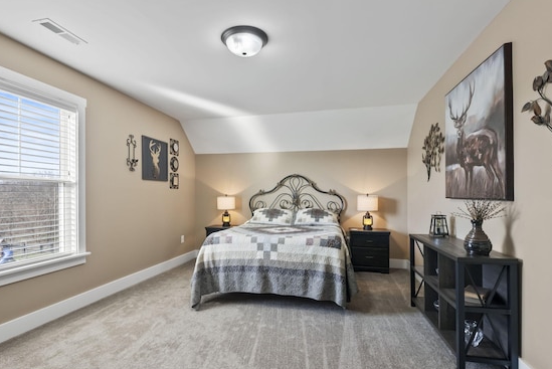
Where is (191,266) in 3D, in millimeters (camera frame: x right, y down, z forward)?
(-1388, 1348, 4689)

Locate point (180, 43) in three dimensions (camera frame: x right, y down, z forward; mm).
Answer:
(-812, -1185, 2474)

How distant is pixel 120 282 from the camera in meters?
3.45

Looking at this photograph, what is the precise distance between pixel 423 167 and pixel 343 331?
2.44m

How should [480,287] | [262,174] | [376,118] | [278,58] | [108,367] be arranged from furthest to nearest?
1. [262,174]
2. [376,118]
3. [278,58]
4. [480,287]
5. [108,367]

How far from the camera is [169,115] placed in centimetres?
467

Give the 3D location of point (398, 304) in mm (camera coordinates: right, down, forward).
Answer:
(1294, 1275, 3165)

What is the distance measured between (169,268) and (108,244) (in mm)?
1351

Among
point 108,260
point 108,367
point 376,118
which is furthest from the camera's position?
point 376,118

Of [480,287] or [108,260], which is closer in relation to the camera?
[480,287]

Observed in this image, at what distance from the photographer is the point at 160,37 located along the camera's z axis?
7.78 ft

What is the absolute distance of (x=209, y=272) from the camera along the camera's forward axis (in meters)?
3.15

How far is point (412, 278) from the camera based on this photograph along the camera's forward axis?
307cm

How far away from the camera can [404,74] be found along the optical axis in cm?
327

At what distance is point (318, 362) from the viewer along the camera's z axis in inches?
79.8

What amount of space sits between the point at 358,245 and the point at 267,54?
3125 millimetres

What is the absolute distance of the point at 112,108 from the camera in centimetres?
346

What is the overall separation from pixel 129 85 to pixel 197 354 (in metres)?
2.97

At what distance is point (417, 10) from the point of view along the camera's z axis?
2113mm

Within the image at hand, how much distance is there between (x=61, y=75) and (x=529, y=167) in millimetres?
3837

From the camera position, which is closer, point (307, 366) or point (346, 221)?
point (307, 366)

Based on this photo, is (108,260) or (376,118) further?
(376,118)

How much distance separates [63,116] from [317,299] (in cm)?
313
